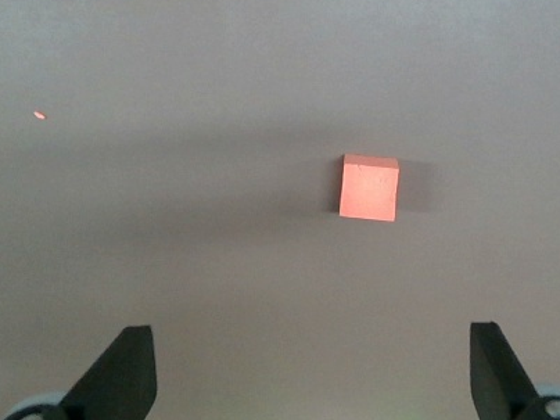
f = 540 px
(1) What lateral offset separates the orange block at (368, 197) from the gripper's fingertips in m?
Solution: right 0.036 meters
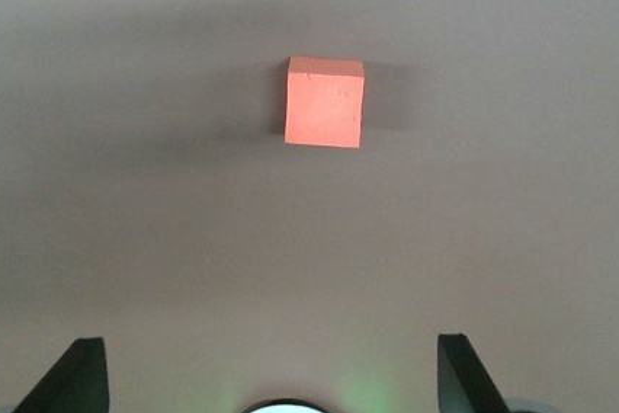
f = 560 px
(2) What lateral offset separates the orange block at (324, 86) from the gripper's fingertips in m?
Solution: right 0.025 meters
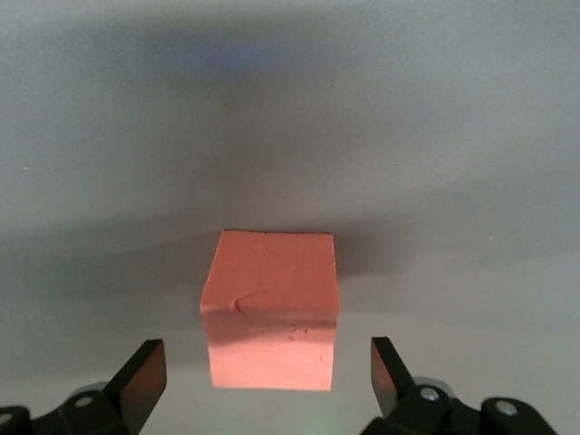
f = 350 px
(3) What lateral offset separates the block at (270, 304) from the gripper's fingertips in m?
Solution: right 0.001 meters
